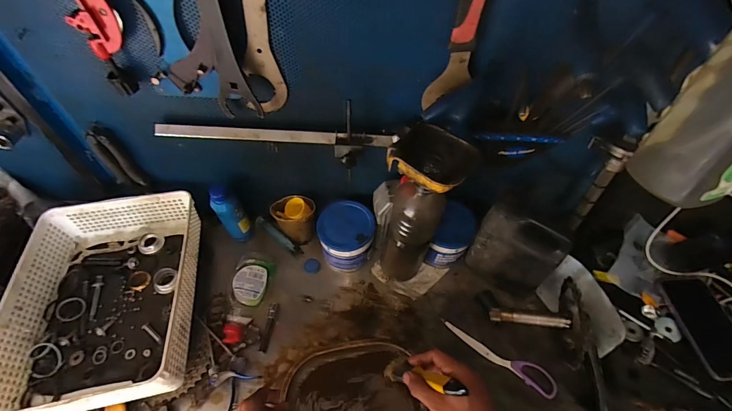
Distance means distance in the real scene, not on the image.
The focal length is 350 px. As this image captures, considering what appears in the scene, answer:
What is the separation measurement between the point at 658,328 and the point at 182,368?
742mm

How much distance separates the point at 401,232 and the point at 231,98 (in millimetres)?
316

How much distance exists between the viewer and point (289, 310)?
62.6 cm

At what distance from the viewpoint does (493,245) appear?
581mm

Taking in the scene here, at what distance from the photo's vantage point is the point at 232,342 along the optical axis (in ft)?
1.859

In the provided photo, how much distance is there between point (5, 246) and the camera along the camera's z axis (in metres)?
0.621

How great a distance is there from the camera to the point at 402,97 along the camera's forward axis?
49.3cm

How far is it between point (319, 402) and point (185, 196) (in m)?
0.424

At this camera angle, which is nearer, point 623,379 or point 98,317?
point 623,379

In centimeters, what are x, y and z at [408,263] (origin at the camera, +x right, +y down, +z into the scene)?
(7.4, 10.1, 59.9)

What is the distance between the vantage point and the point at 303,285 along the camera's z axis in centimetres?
66.3

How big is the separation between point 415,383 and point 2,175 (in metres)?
0.834

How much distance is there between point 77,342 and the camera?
0.536 metres

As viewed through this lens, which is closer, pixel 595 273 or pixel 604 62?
pixel 604 62

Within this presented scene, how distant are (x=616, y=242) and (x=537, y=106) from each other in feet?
1.148

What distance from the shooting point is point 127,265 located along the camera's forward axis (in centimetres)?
61.1

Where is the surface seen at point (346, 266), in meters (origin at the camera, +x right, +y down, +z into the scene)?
(-0.037, 0.115, 0.656)

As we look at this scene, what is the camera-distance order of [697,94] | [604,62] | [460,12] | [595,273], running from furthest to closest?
[595,273] > [460,12] > [604,62] > [697,94]

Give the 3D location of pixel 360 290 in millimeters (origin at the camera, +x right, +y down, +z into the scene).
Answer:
(-10, 159, 652)

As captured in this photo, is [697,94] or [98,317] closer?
[697,94]

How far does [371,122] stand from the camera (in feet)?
1.689

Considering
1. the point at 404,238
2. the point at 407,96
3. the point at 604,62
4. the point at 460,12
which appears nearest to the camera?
the point at 604,62

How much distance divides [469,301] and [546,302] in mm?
141
